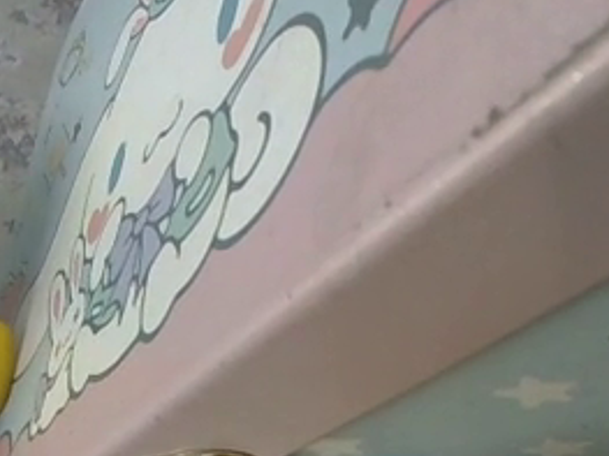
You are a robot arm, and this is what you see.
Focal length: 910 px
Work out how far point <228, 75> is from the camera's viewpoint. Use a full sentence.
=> In this image, the depth of point <228, 75> is roughly 8.9cm.
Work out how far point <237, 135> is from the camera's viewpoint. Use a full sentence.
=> In this image, the depth of point <237, 135> is roughly 8.2cm.
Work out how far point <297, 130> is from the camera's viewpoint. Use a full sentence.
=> In this image, the depth of point <297, 130> is roughly 7.0cm.
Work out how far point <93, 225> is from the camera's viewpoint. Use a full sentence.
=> In this image, the depth of point <93, 225> is roughly 11.8cm.
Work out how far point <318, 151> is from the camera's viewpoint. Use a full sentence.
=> In this image, the depth of point <318, 151> is roughly 6.6cm.
